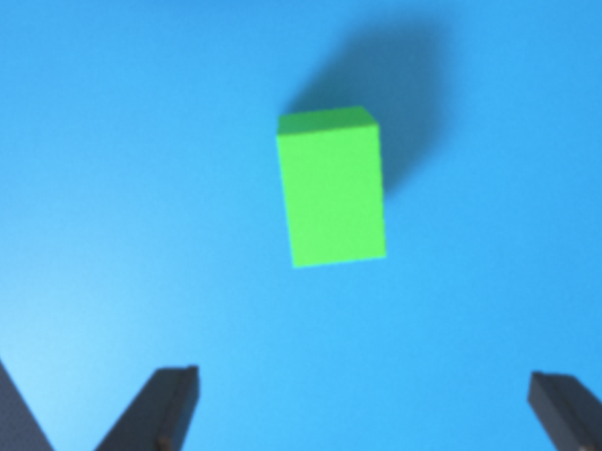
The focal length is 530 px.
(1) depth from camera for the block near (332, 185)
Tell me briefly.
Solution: Estimated at 0.173 m.
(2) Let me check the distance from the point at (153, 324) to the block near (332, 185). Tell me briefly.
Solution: Estimated: 0.113 m.
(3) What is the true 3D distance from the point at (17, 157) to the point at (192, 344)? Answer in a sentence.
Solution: It's about 0.105 m.
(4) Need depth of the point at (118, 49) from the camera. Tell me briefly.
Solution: About 0.195 m.
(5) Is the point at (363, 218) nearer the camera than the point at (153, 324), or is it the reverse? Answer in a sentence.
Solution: The point at (363, 218) is the nearer one.
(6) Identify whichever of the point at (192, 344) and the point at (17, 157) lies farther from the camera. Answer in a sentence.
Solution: I'd go with the point at (192, 344).
